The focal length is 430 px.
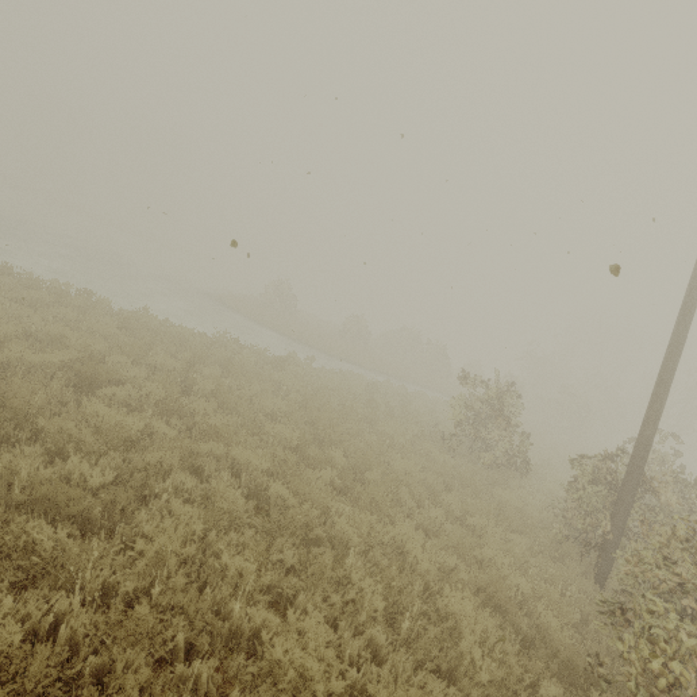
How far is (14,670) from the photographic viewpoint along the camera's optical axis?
8.97ft

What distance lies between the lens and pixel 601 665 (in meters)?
4.59

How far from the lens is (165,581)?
13.1 feet

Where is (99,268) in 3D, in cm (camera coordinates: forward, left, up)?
(2299, 1272, 401)

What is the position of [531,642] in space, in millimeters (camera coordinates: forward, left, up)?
(5646, -2545, -4089)

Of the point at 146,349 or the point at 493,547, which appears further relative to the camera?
the point at 146,349

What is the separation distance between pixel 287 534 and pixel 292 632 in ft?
5.07

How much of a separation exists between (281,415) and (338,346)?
54.1 ft

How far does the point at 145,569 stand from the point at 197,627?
735mm

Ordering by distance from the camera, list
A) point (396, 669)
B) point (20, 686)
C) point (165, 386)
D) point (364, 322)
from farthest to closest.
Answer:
1. point (364, 322)
2. point (165, 386)
3. point (396, 669)
4. point (20, 686)

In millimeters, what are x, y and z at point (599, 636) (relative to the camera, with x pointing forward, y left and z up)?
(5965, -3699, -4264)

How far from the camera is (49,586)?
3.77 metres

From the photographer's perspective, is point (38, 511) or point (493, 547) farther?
point (493, 547)

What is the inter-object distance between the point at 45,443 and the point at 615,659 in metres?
7.95

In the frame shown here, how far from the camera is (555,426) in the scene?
3125 centimetres

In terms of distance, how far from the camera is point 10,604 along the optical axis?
297cm

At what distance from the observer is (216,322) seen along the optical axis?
21567 mm

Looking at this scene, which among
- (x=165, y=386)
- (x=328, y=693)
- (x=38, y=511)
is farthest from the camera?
(x=165, y=386)

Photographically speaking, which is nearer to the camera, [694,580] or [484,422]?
[694,580]
